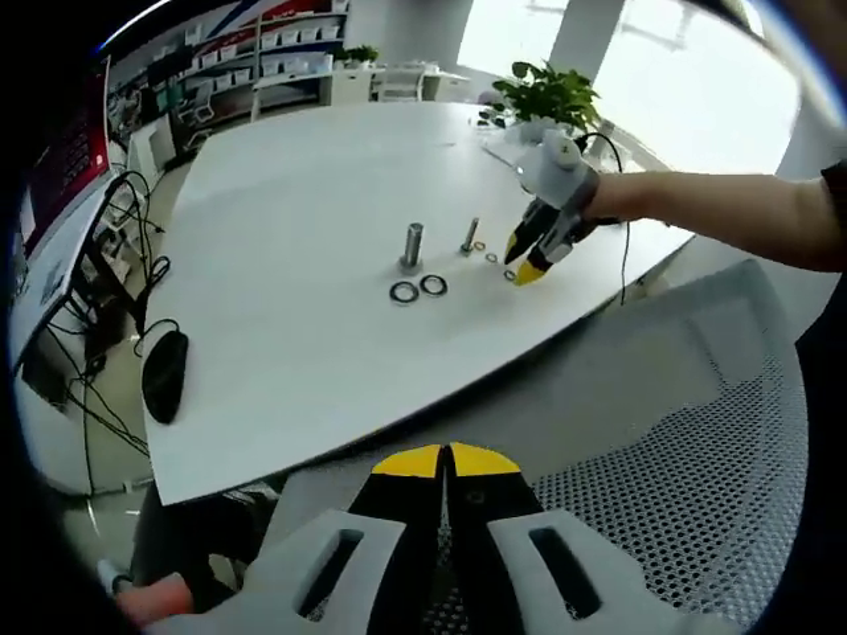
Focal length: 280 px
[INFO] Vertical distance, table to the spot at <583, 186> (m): 0.177
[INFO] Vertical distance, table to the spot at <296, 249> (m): 0.000
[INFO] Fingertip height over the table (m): 0.133
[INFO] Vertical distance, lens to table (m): 0.262
